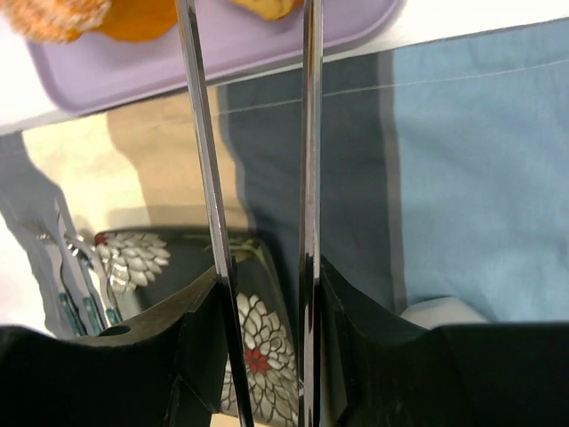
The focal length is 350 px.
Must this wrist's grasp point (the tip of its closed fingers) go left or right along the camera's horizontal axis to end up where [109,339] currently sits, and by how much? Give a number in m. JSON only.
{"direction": "left", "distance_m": 0.026}

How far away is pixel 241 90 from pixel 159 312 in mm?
181

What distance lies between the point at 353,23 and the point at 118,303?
1.128 ft

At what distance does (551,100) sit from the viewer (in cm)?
17.1

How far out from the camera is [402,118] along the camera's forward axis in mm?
201

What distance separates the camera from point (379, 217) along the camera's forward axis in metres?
0.23

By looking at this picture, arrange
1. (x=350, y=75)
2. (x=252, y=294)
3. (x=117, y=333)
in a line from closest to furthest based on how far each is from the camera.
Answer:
(x=117, y=333), (x=350, y=75), (x=252, y=294)

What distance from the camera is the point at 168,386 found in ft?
0.21

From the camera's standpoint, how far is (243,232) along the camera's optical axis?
0.27 metres

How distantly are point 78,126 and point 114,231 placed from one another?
94 millimetres

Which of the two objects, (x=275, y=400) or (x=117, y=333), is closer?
(x=117, y=333)

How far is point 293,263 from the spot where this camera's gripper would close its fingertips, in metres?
0.12

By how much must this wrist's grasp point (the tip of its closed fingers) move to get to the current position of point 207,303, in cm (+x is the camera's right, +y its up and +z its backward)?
(-1.6, -0.4, 5.6)

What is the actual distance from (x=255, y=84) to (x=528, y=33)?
0.15 meters

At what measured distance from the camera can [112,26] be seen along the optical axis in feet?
0.69

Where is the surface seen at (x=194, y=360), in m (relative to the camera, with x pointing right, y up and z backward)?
(-0.021, -0.033, -0.080)

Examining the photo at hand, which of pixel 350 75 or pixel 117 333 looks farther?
pixel 350 75

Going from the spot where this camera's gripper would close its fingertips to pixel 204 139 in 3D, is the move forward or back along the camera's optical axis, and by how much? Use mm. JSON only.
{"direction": "back", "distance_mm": 47}

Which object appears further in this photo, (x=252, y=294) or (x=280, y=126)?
(x=252, y=294)

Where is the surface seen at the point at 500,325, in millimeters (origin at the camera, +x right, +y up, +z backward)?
(21, -11, -34)

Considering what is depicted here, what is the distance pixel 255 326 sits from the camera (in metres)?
0.30

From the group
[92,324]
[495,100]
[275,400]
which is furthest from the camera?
[92,324]

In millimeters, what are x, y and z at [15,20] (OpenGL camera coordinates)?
(-157, 113, -202)

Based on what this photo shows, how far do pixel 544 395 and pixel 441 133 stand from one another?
189 millimetres

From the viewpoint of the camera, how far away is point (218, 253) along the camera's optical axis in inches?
4.40

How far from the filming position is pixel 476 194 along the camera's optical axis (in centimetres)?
20.1

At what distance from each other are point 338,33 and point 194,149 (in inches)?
5.20
